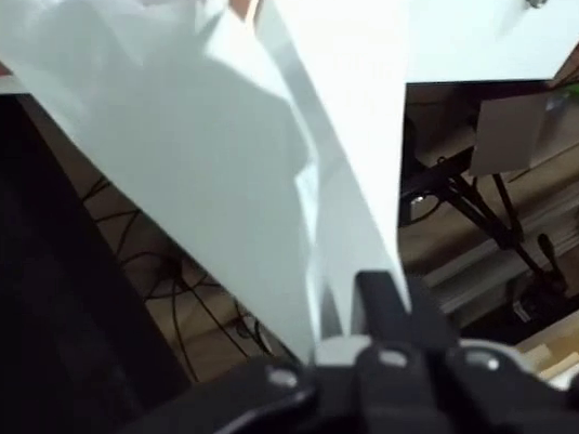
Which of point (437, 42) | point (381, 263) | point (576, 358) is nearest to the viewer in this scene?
point (381, 263)

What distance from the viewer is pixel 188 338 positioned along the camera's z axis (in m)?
2.396

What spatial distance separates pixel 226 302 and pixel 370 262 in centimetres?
220.2

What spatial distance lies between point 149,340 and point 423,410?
0.550m

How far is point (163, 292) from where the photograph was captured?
2.207m

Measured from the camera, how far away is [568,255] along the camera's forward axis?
3.668 metres

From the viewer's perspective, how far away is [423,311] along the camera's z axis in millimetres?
149

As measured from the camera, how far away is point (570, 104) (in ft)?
6.997

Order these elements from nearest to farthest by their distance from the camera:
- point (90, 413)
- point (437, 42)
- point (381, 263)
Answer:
point (381, 263) < point (90, 413) < point (437, 42)

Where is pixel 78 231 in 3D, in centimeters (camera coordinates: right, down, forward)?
(-17.3, 1.2, 64.4)

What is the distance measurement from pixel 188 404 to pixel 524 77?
0.860 meters

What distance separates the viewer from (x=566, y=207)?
3.183 meters

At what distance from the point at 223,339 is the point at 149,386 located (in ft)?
6.205

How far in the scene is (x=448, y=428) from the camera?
0.335ft

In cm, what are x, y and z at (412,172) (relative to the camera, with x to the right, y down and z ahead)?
(34.0, -12.2, 222.8)

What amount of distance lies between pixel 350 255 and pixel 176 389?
1.597 ft

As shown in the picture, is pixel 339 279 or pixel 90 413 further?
pixel 90 413

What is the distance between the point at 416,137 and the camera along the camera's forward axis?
2.244 m

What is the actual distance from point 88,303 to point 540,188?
2629mm

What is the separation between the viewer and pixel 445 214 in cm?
278.5

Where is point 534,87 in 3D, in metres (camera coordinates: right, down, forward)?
(0.604, -0.321, 2.012)

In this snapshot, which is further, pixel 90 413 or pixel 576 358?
pixel 576 358

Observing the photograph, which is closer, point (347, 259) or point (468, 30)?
point (347, 259)
